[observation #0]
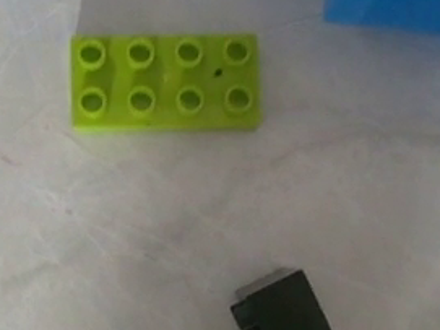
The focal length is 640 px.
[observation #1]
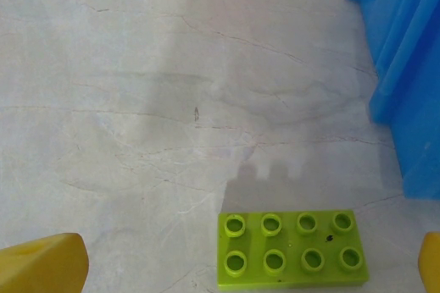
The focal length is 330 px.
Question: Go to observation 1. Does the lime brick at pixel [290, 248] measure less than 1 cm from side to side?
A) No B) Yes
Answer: A) No

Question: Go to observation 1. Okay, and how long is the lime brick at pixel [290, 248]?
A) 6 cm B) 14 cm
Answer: A) 6 cm

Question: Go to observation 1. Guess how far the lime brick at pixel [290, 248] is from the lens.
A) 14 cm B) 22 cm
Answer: A) 14 cm

